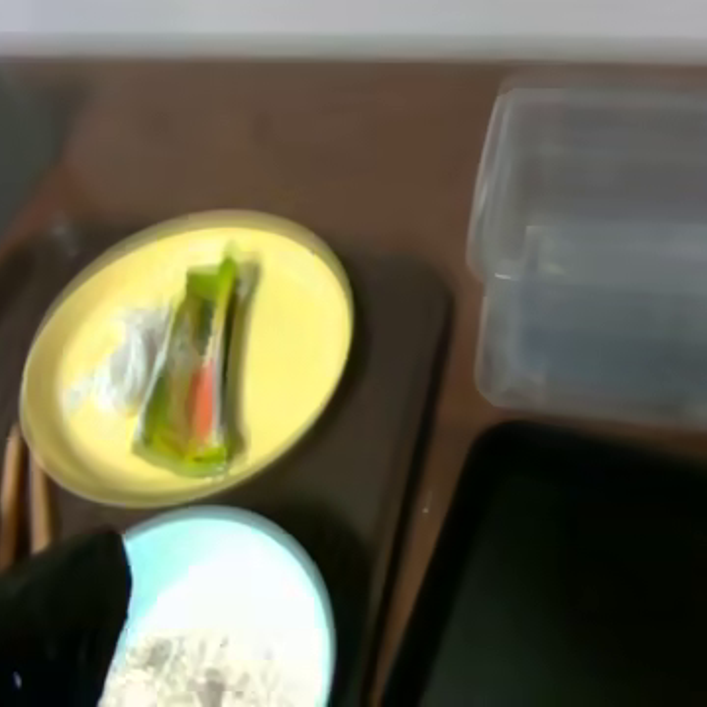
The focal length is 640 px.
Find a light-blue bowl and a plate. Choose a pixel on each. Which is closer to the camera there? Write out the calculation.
Light-blue bowl: at (224, 572), depth ≈ 27.5 cm
Plate: at (297, 321), depth ≈ 37.8 cm
Comparison: 27.5 < 37.8
Closer to the camera: light-blue bowl
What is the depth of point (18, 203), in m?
0.47
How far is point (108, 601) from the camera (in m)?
0.09
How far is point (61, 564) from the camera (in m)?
0.08
